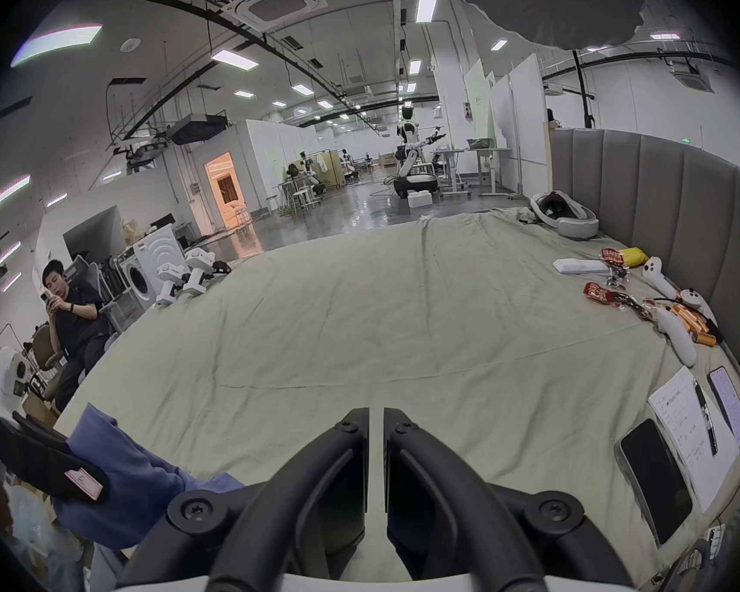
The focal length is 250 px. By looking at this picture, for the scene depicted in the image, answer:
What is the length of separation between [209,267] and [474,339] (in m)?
1.047

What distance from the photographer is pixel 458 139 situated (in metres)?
4.660

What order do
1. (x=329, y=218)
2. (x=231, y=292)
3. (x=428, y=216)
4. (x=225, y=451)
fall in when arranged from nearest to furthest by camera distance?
(x=225, y=451) < (x=231, y=292) < (x=428, y=216) < (x=329, y=218)

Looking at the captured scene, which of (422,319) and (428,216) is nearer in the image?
(422,319)

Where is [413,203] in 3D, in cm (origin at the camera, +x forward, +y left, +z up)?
(330.9, -61.4, 131.9)

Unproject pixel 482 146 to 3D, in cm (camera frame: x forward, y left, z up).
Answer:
(296.0, -162.8, 222.1)

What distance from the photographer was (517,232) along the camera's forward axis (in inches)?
26.37

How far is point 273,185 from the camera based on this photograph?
639.5 centimetres

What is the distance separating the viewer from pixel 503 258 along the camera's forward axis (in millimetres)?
551

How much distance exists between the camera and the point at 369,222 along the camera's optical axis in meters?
3.268

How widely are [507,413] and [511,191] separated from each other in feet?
13.141

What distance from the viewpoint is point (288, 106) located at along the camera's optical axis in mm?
5774

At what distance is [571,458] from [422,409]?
0.193 meters

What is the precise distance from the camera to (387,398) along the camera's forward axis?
0.304 m

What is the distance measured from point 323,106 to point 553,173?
24.916 feet

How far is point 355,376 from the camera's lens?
0.348 m

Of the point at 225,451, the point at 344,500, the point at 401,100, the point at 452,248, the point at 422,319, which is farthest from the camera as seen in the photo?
the point at 401,100

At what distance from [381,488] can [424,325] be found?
0.879 ft

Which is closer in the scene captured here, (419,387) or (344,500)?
(344,500)

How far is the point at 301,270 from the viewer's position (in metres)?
0.760

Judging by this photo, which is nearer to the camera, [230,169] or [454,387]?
[454,387]

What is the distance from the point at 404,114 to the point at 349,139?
336.7cm

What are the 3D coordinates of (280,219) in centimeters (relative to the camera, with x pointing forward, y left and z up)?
(531.1, 206.1, 178.9)
